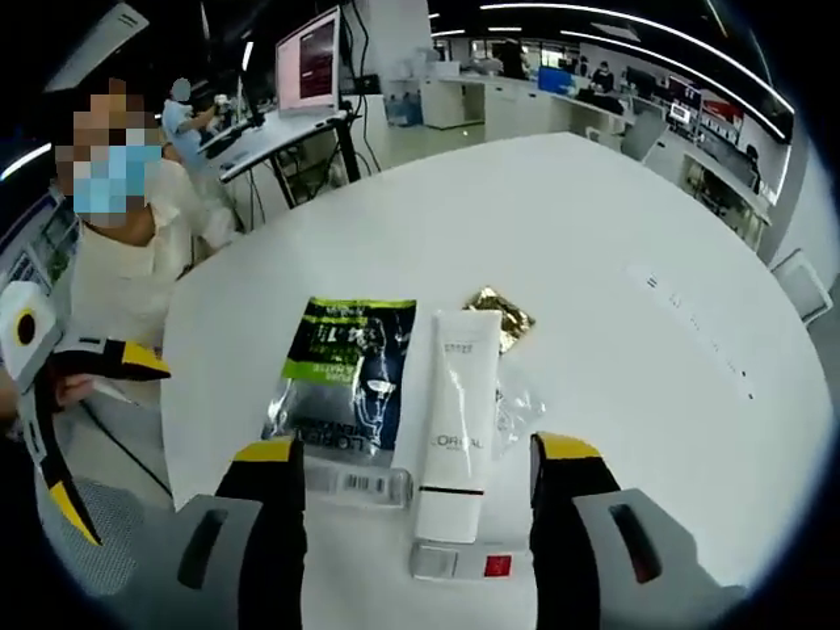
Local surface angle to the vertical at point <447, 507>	84 degrees
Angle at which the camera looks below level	51 degrees
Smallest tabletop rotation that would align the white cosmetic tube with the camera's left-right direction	85 degrees
